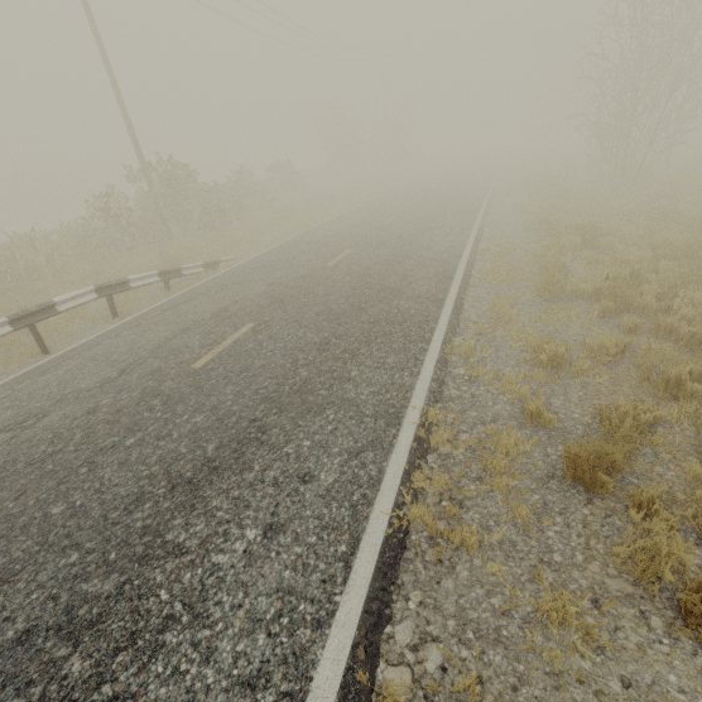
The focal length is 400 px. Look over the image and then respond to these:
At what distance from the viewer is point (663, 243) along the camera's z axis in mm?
9893

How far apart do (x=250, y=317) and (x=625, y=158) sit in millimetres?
20293

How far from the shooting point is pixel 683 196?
14.7m

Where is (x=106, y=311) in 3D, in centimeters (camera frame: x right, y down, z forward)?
(-642, -103, 1106)

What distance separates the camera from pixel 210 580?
3179mm

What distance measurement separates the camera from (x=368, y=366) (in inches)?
236

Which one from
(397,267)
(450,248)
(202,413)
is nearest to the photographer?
(202,413)

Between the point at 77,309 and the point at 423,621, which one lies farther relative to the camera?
the point at 77,309

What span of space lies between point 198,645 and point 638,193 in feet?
65.9

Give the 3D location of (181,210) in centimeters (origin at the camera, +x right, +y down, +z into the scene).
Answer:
(-746, -620, 1848)

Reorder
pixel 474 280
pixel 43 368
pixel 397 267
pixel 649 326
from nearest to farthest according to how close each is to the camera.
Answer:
1. pixel 649 326
2. pixel 43 368
3. pixel 474 280
4. pixel 397 267

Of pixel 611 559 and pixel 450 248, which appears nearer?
pixel 611 559

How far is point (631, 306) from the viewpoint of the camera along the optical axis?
6952 mm

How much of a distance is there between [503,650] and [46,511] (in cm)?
427

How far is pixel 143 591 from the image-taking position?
3.16 meters

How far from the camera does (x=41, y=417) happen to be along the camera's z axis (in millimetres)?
5796

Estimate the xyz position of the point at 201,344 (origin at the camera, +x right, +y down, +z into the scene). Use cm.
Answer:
(-267, -12, 741)

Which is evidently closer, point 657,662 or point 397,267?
point 657,662

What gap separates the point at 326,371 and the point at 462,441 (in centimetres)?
229

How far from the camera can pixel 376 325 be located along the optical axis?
7.32 m

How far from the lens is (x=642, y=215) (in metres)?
13.2

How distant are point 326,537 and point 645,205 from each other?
17312 mm

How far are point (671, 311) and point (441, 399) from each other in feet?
16.5
